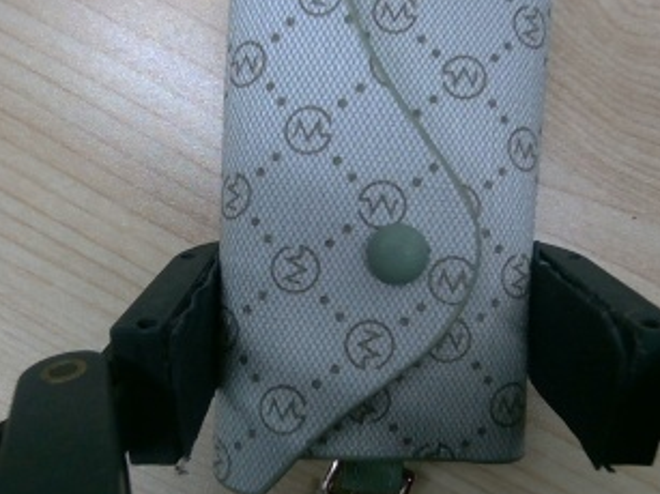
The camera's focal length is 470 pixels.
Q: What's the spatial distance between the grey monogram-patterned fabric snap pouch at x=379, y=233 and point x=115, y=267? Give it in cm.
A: 6.7 cm.
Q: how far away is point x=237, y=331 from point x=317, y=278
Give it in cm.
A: 1.6 cm.
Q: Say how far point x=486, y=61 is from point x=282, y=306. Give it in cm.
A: 5.2 cm.
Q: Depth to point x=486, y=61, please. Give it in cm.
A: 7.5 cm.
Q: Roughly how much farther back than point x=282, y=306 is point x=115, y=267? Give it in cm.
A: 3.2 cm.
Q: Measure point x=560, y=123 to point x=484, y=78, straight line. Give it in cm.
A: 4.3 cm.
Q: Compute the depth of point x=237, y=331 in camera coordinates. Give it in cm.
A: 7.8 cm.
